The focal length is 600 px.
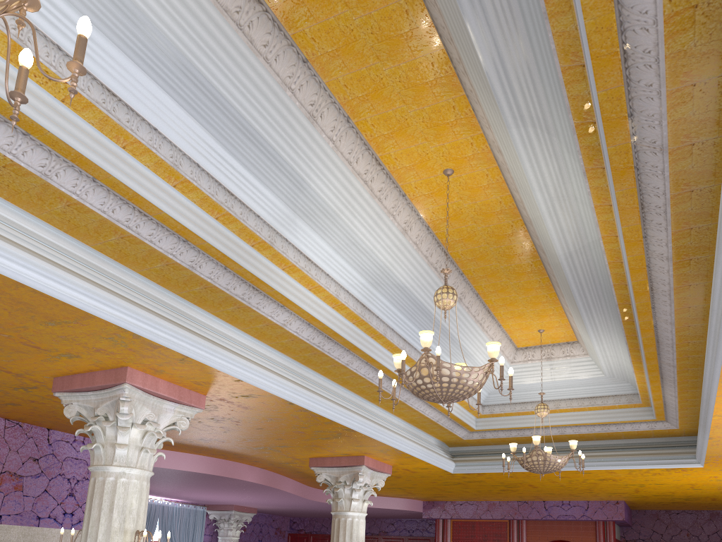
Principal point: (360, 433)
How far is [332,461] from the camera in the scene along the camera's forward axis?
991 centimetres

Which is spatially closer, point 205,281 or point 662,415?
point 205,281

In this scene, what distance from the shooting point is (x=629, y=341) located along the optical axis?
21.9 ft

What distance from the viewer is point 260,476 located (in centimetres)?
1157

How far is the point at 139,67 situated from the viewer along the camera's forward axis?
11.8ft

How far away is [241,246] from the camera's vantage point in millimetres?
4888

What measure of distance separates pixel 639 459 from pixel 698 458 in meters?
0.85

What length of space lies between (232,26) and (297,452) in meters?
6.62

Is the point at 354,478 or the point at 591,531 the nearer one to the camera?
the point at 354,478

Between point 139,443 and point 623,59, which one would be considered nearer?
point 623,59

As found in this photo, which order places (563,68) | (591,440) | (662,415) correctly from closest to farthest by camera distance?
(563,68)
(662,415)
(591,440)

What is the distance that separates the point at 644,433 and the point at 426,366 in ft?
21.4

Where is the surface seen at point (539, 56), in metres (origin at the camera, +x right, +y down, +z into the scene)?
(0.99, -2.09, 3.36)

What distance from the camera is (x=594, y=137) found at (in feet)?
11.6

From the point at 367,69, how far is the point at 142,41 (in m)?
1.52

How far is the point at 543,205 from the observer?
4.83 m

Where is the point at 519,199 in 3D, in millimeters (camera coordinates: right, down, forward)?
(1398, -2066, 5333)

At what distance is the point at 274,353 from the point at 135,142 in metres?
3.03

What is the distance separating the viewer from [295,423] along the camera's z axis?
7.54 m

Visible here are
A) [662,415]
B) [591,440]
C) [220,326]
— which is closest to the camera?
[220,326]

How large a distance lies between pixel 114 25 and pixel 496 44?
2125 mm

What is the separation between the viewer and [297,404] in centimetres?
664

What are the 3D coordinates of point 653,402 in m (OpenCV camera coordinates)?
(4.00, -0.42, 8.25)
